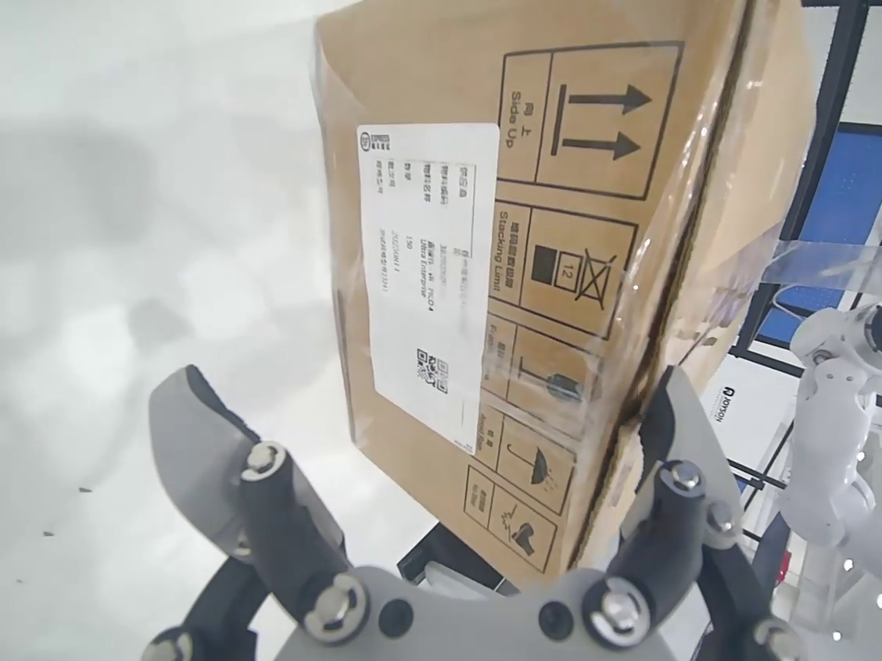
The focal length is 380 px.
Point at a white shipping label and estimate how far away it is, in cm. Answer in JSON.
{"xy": [428, 180], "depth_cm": 12.7}
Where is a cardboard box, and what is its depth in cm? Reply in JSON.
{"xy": [641, 74], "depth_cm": 7.8}
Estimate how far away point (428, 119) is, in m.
0.12
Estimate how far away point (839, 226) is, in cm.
191.2
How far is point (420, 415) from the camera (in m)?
0.18
